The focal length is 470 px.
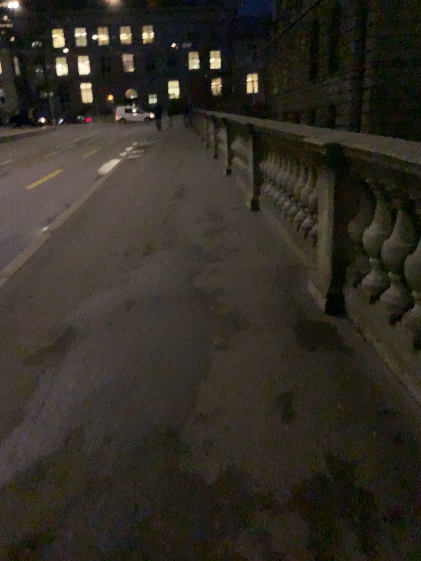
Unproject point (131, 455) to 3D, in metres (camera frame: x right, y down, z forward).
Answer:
(-0.32, 0.74, 1.90)

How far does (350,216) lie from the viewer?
2.84m

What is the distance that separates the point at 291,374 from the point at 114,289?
71.4 inches

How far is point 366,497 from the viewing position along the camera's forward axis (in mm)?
1611

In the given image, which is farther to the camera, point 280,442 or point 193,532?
point 280,442

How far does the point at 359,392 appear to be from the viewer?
2168mm

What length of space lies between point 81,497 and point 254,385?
0.95 meters

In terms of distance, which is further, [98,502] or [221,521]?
[98,502]

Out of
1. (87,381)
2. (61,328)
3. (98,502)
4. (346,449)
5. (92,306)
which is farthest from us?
(92,306)

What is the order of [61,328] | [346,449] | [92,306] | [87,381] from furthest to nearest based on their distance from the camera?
[92,306] → [61,328] → [87,381] → [346,449]

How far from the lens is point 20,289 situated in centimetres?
391

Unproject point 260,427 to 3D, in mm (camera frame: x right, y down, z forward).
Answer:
(220, 655, 2010)

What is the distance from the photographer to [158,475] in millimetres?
1790

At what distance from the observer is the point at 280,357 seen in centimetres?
255

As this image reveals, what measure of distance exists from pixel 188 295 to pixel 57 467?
176 cm

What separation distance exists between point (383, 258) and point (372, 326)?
360 mm

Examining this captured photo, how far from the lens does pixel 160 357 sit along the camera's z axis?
2.64 m

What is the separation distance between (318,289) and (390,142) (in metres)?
1.21

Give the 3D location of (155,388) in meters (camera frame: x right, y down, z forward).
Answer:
(-0.27, 0.57, 2.35)

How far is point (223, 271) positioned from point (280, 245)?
828 mm

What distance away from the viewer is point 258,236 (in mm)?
4766

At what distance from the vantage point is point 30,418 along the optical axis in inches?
86.5
